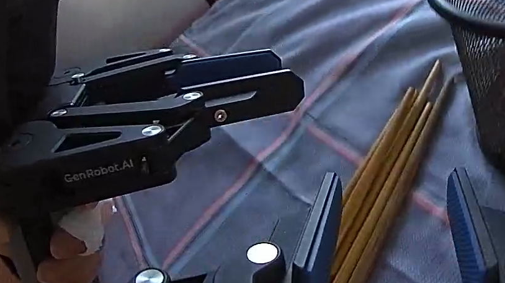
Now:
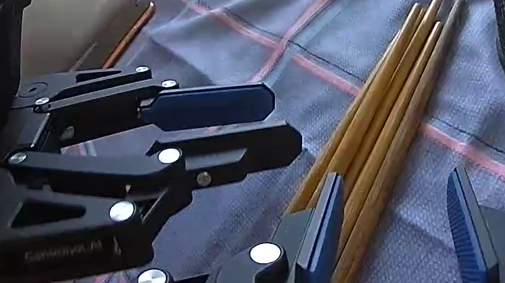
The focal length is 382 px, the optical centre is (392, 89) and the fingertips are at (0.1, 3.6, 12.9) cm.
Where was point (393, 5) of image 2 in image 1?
[392, 84]
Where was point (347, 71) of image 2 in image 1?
[353, 143]
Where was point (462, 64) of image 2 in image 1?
[446, 142]
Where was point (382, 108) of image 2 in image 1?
[379, 176]
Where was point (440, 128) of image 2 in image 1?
[424, 196]
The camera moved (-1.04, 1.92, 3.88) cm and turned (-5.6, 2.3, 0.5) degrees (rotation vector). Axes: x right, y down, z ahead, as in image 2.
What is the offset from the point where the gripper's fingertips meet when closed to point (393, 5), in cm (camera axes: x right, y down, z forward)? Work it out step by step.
In image 1: (392, 84)
Lens distortion: small
Without the rotation = (392, 84) rotated by (5.6, -2.3, -0.5) degrees = (376, 47)
Parallax in y = 47 - 5 = 42 px
Pixels from centre = 47 - 89 = -42 px
Depth = (focal length * move down - pixels from centre * move ahead) / parallax = (382 * 1.92 - (-42) * 3.88) / 42 = (733.44 - (-162.96)) / 42 = 896.4 / 42 = 21.3 cm
Right of the camera = (x - centre x) * depth / focal length = (393 - 392) * 21.3 / 382 = 0.1 cm
Down from the camera = (y - centre y) * depth / focal length = (5 - 89) * 21.3 / 382 = -4.7 cm
Offset = (right, down, depth) - fingertips = (0.1, -4.7, 21.3) - (0.1, 3.6, 12.9) = (0.0, -8.3, 8.4) cm
Is that point where the fingertips would close? no
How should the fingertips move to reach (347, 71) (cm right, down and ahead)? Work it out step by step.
In image 1: (353, 143)
Lens distortion: small
Without the rotation = (353, 143) rotated by (5.6, -2.3, -0.5) degrees = (338, 106)
Parallax in y = 106 - 71 = 35 px
Pixels from centre = 106 - 89 = 17 px
Depth = (focal length * move down - pixels from centre * move ahead) / parallax = (382 * 1.92 - 17 * 3.88) / 35 = (733.44 - 65.96) / 35 = 667.48 / 35 = 19.1 cm
Right of the camera = (x - centre x) * depth / focal length = (347 - 392) * 19.1 / 382 = -2.3 cm
Down from the camera = (y - centre y) * depth / focal length = (71 - 89) * 19.1 / 382 = -0.9 cm
Offset = (right, down, depth) - fingertips = (-2.3, -0.9, 19.1) - (0.1, 3.6, 12.9) = (-2.4, -4.5, 6.2) cm
Is that point where the fingertips would close? no
